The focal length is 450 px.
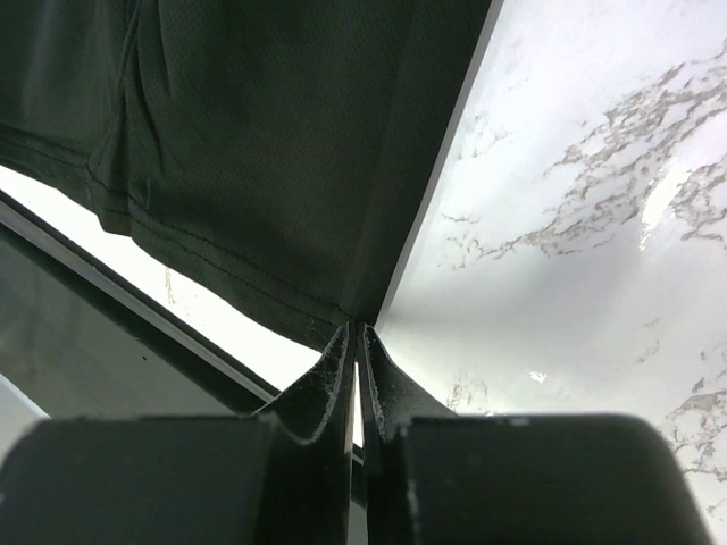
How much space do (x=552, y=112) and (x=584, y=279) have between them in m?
0.046

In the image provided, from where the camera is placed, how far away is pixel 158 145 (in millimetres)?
160

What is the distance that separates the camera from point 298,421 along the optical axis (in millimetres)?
73

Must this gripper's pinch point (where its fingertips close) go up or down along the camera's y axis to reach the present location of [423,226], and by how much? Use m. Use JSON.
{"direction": "up", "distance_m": 0.035}

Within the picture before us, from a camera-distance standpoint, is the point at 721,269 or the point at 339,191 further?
the point at 339,191

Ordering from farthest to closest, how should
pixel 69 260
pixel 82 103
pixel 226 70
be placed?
pixel 69 260, pixel 82 103, pixel 226 70

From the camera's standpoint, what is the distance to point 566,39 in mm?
106

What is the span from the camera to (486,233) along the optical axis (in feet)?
0.427

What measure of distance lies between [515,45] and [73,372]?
289 millimetres

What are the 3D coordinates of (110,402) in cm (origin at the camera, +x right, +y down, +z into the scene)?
(-14.7, 7.6, 25.8)

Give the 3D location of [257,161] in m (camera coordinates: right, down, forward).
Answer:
(-0.036, -0.038, 0.152)

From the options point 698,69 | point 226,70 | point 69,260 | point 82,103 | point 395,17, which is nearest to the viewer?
point 698,69

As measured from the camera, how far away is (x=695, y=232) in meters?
0.107

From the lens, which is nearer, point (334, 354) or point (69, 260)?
point (334, 354)

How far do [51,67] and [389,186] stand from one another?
6.29 inches

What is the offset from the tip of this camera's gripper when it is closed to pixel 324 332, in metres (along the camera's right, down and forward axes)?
(-0.012, 0.001, 0.013)

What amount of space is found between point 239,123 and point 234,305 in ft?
0.224

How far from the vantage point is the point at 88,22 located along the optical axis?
167mm

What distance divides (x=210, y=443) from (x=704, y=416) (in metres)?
0.138

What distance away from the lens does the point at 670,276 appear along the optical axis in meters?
0.112

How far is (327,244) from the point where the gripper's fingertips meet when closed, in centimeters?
3.2

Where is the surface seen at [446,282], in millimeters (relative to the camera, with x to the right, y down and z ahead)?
(27, 3, 141)

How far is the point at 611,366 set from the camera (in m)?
0.126

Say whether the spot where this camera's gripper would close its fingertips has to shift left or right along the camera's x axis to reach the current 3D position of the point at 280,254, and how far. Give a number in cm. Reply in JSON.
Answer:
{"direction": "left", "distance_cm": 2.8}

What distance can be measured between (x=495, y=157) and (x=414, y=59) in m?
0.034

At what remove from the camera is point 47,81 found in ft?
0.625

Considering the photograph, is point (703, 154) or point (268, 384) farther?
point (268, 384)
